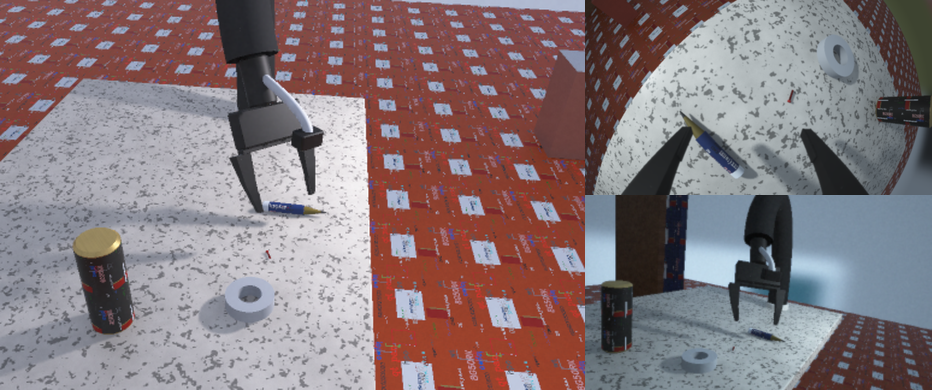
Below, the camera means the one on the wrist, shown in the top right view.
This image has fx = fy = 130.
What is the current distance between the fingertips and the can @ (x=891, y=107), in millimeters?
268 mm
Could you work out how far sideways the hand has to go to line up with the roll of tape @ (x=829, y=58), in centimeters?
right by 11.1 cm
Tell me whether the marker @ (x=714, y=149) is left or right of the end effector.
left
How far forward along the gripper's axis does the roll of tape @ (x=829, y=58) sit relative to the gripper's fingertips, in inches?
3.1 in
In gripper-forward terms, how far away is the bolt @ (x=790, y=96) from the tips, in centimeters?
6.2 cm
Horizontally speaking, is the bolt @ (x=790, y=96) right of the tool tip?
yep
